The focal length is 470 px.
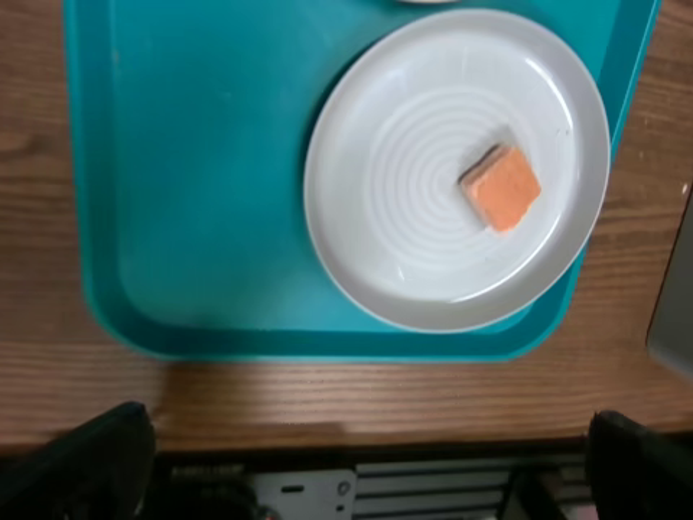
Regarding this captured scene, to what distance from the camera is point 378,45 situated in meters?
0.24

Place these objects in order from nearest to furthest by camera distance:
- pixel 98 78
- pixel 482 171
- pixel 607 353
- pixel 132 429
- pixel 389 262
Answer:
pixel 132 429 < pixel 98 78 < pixel 482 171 < pixel 389 262 < pixel 607 353

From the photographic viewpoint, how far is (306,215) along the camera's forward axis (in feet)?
0.85

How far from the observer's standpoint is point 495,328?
0.33m

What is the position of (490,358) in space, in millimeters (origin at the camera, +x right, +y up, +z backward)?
(99, -68, -319)

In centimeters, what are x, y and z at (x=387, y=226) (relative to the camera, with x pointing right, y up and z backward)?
(2.5, 2.0, -28.4)

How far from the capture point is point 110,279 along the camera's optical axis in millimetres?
269

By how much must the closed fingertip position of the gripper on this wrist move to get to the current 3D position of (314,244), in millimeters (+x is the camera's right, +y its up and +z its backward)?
(-22, 43, -174)

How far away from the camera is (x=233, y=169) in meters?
0.26

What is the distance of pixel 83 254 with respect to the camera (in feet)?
0.83

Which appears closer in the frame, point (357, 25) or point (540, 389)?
point (357, 25)

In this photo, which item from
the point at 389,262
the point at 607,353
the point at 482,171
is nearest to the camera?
the point at 482,171

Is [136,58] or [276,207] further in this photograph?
[276,207]

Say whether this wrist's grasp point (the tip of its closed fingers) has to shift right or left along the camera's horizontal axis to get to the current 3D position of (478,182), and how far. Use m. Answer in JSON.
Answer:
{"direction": "right", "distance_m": 0.071}

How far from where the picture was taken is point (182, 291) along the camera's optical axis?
0.926 ft

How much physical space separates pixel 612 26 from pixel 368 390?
10.98 inches

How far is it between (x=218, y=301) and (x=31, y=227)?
106 mm

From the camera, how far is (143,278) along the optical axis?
0.28 metres

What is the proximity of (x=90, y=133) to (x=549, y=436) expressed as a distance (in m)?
0.39

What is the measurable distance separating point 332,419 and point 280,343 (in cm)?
8.1

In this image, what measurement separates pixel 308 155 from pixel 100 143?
0.343ft

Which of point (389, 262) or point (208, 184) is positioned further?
point (389, 262)

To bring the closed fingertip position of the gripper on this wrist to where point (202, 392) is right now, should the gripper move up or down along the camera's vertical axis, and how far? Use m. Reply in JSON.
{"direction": "down", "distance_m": 0.053}

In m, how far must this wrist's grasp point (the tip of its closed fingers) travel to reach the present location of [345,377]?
0.24

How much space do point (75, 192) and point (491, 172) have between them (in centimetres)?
22.6

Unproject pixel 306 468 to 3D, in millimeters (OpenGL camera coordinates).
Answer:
(-27, -142, -320)

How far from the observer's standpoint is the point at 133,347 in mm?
274
